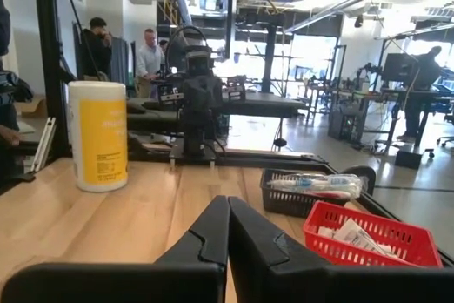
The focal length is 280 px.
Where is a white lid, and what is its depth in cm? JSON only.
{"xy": [97, 87], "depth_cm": 50.6}
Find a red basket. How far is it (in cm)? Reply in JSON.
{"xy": [360, 234], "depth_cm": 38.6}
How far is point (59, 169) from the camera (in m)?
0.67
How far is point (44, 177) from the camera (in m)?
0.62
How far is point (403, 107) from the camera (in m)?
3.97
